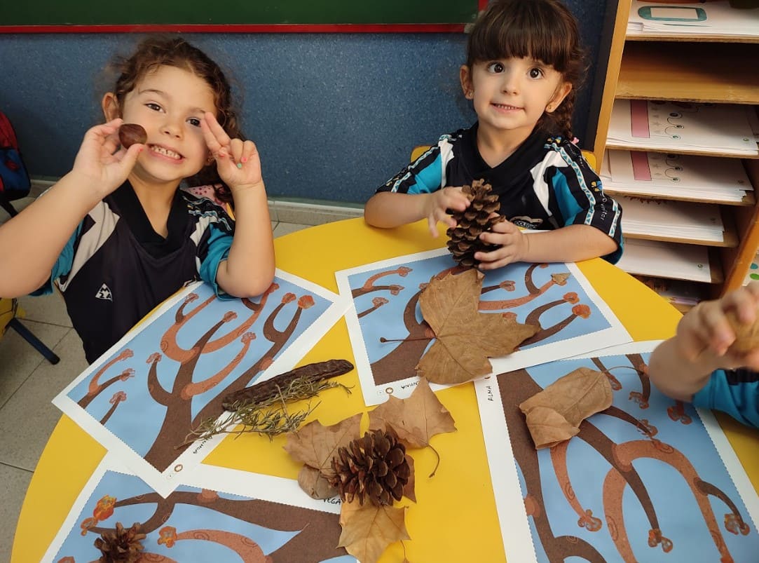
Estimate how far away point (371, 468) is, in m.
0.612
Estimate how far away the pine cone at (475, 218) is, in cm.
90.1
